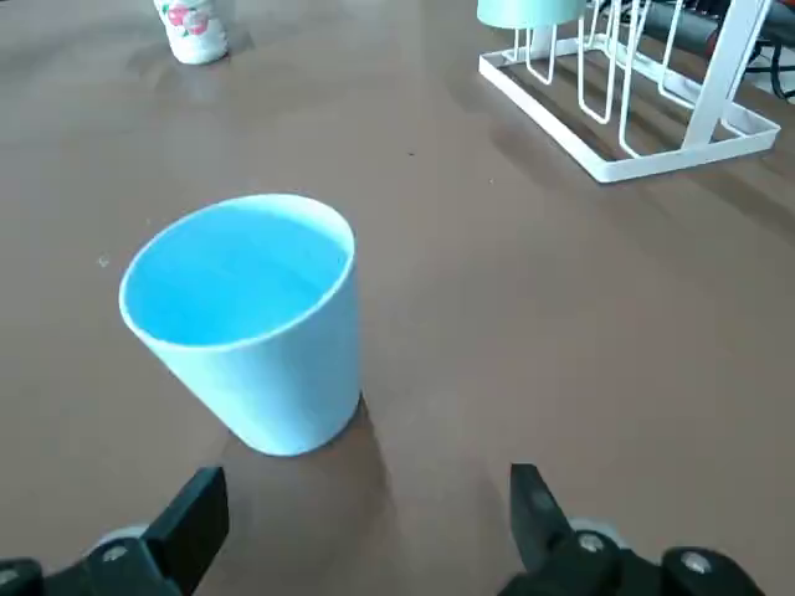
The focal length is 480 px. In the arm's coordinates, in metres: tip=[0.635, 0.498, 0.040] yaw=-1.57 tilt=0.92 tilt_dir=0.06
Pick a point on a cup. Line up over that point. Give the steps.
Cup: at (239, 294)
Going straight down, the gripper lands at: (383, 510)
Error right in the picture ≈ -0.059 m
Error up in the picture ≈ 0.074 m
Picture right, in the arm's axes = (cos(yaw), sin(yaw)) = (cos(-1.57), sin(-1.57)) = (0.001, -1.000)
Picture up, in the arm's axes = (-sin(yaw), cos(yaw)) = (1.000, 0.001)
Move = error right · picture right + error up · picture up = -0.059 · (0.001, -1.000) + 0.074 · (1.000, 0.001) = (0.074, 0.059) m
Target = tip + move = (0.635, 0.498) + (0.074, 0.059) = (0.709, 0.557) m
Distance to move = √(0.074² + 0.059²) = 0.095 m
Lined up to begin with (within 0.02 m)? 0.095 ≥ 0.02, so no
